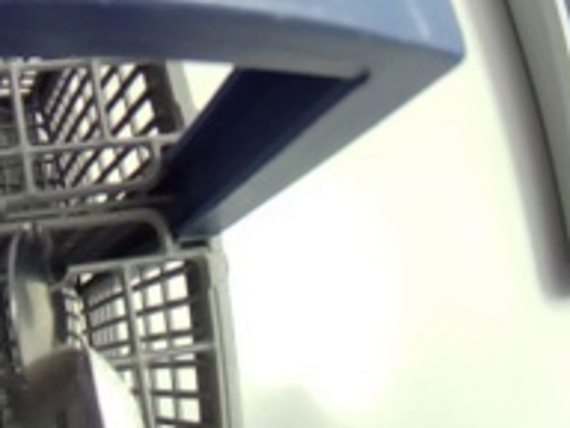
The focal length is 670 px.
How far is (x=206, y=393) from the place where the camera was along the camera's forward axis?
0.137 metres

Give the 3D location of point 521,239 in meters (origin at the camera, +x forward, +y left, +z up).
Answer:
(0.367, -0.135, -0.012)

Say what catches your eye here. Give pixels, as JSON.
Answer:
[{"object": "silver utensil", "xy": [81, 373]}]

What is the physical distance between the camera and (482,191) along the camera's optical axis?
35.9 centimetres

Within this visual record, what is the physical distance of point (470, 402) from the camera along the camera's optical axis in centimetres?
32.4

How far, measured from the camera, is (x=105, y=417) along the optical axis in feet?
0.326

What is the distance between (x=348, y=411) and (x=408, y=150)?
0.133 meters

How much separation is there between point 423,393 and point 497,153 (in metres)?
0.145

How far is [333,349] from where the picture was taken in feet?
0.956

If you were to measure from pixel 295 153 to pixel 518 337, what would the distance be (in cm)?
30.1

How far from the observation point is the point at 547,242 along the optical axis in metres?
0.379

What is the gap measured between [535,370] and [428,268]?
95 mm

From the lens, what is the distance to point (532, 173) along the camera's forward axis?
386mm

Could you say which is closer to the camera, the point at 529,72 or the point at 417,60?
the point at 417,60

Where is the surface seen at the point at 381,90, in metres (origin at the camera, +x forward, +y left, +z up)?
(0.068, -0.010, 0.013)

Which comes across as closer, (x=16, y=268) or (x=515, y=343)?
(x=16, y=268)

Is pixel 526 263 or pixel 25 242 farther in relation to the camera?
pixel 526 263

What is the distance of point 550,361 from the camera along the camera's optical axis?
36.1 centimetres
